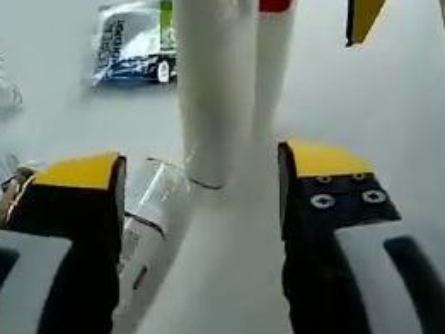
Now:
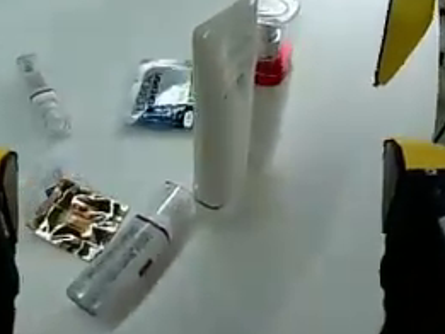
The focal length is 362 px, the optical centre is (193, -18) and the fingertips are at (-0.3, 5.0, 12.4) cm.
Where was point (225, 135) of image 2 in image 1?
[225, 84]
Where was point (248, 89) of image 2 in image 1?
[251, 16]
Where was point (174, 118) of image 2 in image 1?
[146, 72]
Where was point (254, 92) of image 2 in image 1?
[259, 22]
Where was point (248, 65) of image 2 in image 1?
out of view
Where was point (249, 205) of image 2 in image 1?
[255, 178]
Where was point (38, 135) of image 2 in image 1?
out of view
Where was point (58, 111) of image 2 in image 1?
[5, 80]
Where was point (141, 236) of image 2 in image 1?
[128, 237]
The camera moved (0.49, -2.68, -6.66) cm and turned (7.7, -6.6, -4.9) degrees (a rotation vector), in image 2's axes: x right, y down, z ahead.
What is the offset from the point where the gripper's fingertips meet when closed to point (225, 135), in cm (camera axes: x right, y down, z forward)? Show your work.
In image 1: (225, 84)
Lens distortion: large, but it mostly cancels out here
Corrected for the turn = (225, 84) rotated by (-7.7, 6.6, 4.9) degrees = (259, 146)
Parallax in x = 259 - 225 = 34 px
Pixels from centre = 259 - 193 = 66 px
Depth = (focal length × move right - pixels from centre × move ahead) / parallax = (362 × 0.49 - 66 × (-6.66)) / 34 = (177.38 - (-439.56)) / 34 = 616.94 / 34 = 18.1 cm
Right of the camera ≈ 1.7 cm
Down from the camera ≈ 8.2 cm
From the fingertips = (right, down, depth) - fingertips = (1.7, 8.2, 18.1) - (-0.3, 5.0, 12.4) = (2.0, 3.2, 5.7) cm
Between the fingers? no
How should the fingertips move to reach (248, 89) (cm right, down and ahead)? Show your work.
In image 1: (251, 16)
Lens distortion: small
Corrected for the turn = (251, 16) rotated by (-7.7, 6.6, 4.9) degrees = (291, 75)
Parallax in x = 291 - 248 = 43 px
Pixels from centre = 291 - 193 = 98 px
Depth = (focal length × move right - pixels from centre × move ahead) / parallax = (362 × 0.49 - 98 × (-6.66)) / 43 = (177.38 - (-652.68)) / 43 = 830.06 / 43 = 19.3 cm
Right of the camera ≈ 3.0 cm
Down from the camera ≈ 5.9 cm
From the fingertips = (right, down, depth) - fingertips = (3.0, 5.9, 19.3) - (-0.3, 5.0, 12.4) = (3.3, 0.9, 6.9) cm
Between the fingers? no
